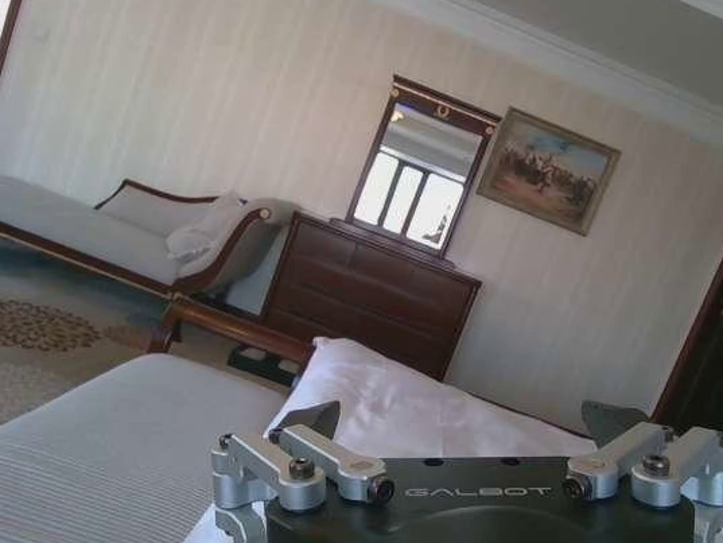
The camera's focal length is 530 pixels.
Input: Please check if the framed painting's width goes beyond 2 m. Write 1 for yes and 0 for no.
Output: 0
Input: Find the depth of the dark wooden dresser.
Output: about 3.11 m
